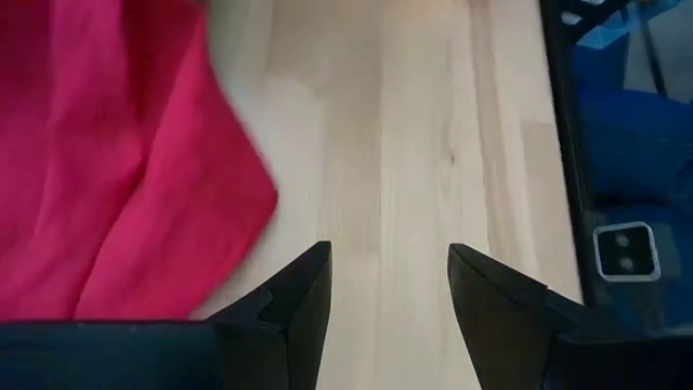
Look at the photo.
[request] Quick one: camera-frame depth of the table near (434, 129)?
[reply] 29.9 centimetres.
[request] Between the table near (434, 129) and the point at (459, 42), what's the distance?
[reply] 10.3 centimetres.
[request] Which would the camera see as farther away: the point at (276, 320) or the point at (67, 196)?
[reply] The point at (67, 196).
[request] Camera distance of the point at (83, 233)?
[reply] 18.9 centimetres.
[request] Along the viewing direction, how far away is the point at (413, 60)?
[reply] 31.2 centimetres.
